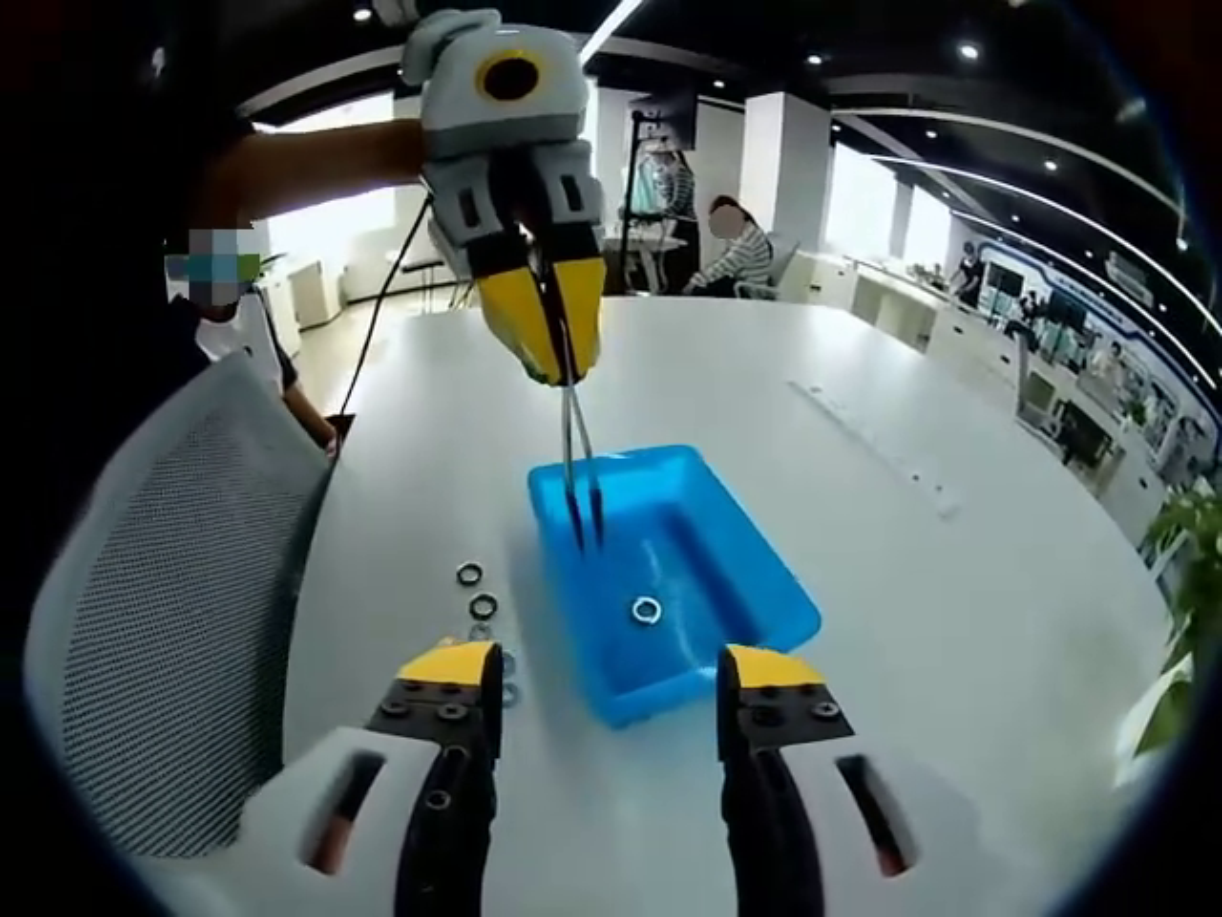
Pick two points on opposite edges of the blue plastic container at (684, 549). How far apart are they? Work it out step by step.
Real size ~ 12.8 cm
Opposite edges: (558, 603), (760, 536)
Apparent size = sqrt((760 - 558)**2 + (603 - 536)**2) = 213 px
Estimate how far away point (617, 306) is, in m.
0.776
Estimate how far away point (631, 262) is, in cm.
224.0
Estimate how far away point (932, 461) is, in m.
0.397
